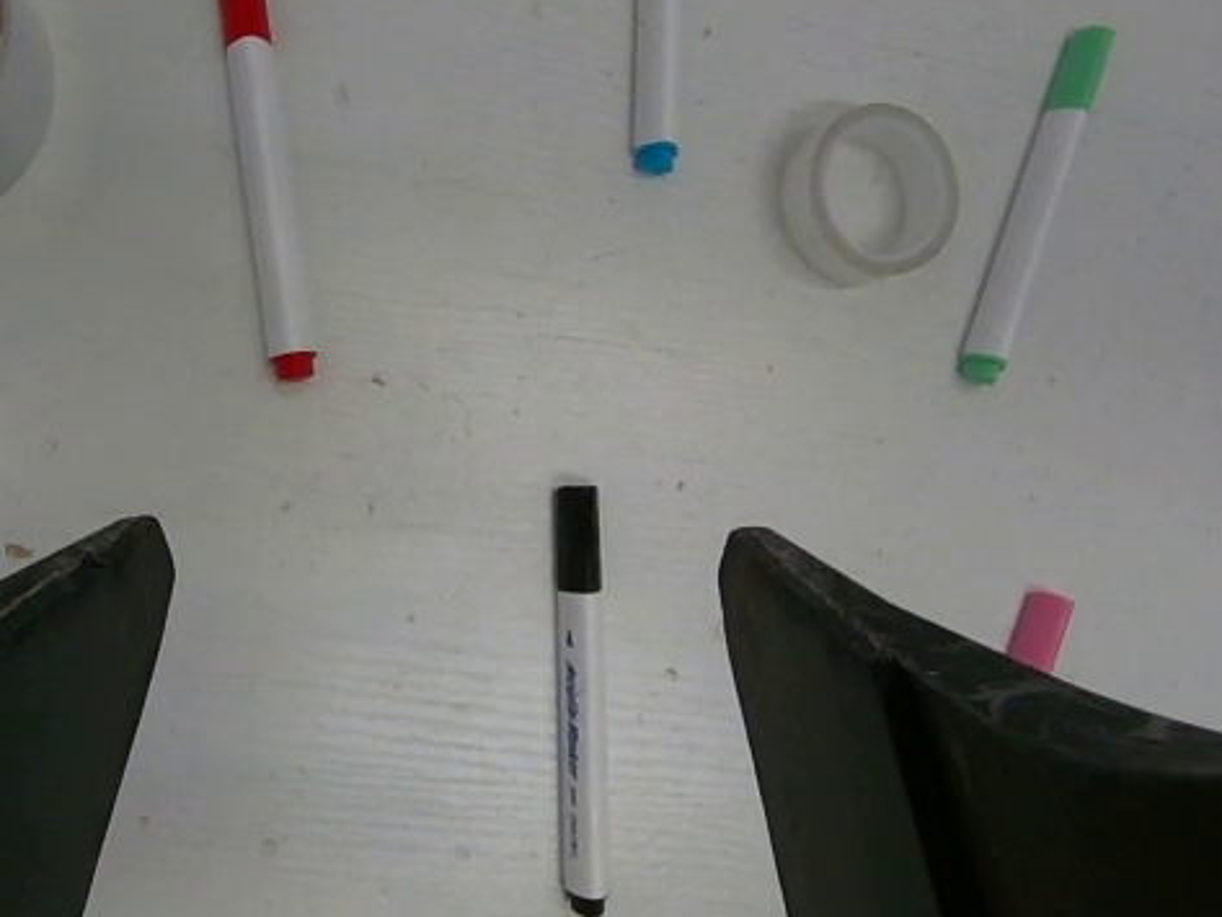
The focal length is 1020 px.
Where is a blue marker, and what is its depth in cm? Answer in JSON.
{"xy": [654, 29], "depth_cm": 29.6}
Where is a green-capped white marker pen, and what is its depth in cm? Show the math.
Position in the image: (988, 352)
Edges: (976, 383), (1095, 26)
Span in pixels = sqrt((1095 - 976)**2 + (383 - 26)**2) = 376 px
Actual span ~ 12.5 cm
Distance from the camera = focal length * actual span / span in pixels = 1020 * 12.5 / 376 = 33.9 cm
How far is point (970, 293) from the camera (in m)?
0.322
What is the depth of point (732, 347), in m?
0.306
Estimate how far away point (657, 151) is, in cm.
29.5
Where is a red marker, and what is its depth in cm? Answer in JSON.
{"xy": [246, 24], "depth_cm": 27.3}
